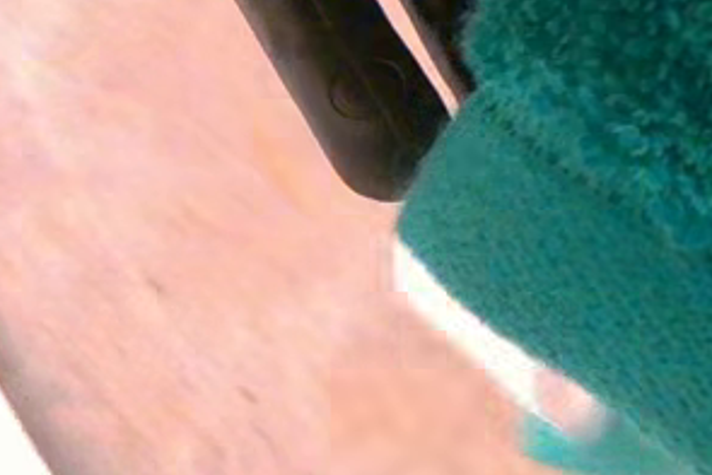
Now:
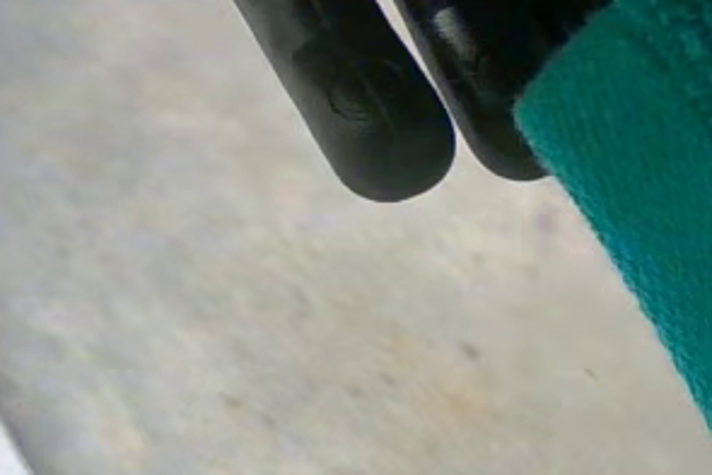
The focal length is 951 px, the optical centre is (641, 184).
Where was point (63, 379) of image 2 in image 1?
out of view
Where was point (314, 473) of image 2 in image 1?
[89, 21]
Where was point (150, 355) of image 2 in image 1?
out of view
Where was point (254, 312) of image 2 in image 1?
out of view
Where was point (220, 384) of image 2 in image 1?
out of view
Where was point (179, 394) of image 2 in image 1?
out of view
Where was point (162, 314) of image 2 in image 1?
out of view
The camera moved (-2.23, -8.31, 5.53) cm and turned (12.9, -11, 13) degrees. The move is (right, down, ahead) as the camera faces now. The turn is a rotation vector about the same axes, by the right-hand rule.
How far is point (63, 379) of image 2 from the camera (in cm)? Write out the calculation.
Same point in image 1: out of view, so can't triangulate
Estimated depth ≈ 69.8 cm
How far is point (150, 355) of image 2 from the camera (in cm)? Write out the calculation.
Same point in image 1: out of view, so can't triangulate
Estimated depth ≈ 68.7 cm
